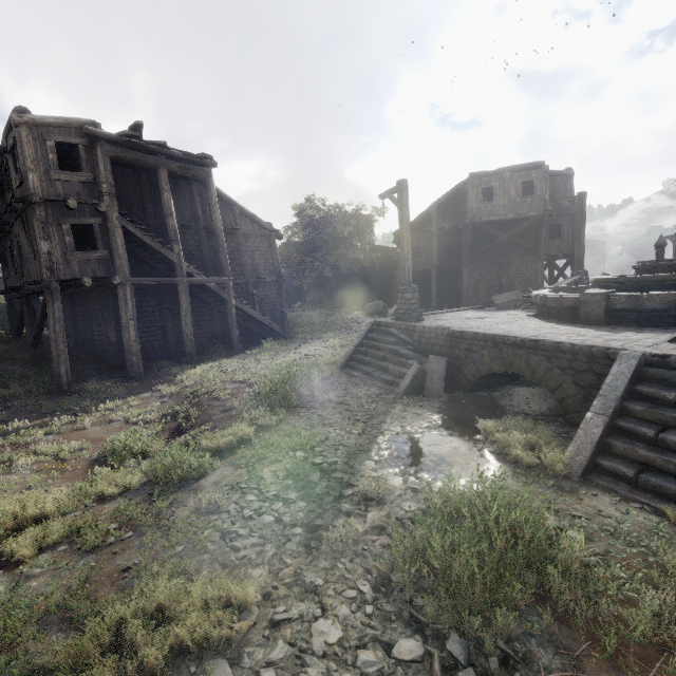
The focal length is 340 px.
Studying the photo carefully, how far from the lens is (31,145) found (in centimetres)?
1143

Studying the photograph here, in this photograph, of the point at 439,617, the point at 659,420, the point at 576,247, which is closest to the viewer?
the point at 439,617

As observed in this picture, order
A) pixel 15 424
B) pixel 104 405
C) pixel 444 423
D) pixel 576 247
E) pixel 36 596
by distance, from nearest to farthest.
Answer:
pixel 36 596 → pixel 444 423 → pixel 15 424 → pixel 104 405 → pixel 576 247

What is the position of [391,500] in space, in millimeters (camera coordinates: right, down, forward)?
(743, 2260, 4711)

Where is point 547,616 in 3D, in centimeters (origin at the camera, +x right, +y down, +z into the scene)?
(178, 237, 288)

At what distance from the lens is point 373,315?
27.0 m

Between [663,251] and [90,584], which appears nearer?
[90,584]

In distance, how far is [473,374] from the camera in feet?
27.7

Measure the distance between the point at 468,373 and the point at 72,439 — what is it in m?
10.3

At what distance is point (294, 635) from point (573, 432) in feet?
18.6

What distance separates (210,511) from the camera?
15.7 ft

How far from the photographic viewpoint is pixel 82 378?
13.4 metres

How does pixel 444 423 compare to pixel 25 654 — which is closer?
pixel 25 654

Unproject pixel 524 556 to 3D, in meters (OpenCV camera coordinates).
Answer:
(1.80, 2.11, 3.27)

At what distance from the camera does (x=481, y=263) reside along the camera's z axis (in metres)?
24.8

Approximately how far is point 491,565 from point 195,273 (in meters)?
15.8

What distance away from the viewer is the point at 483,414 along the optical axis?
7.32 meters

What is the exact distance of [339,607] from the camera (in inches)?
126

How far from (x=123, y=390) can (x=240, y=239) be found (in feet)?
36.0

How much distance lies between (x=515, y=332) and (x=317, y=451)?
567cm

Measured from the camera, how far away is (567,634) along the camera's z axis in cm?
281

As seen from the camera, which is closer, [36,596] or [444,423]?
[36,596]

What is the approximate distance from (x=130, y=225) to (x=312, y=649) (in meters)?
15.3
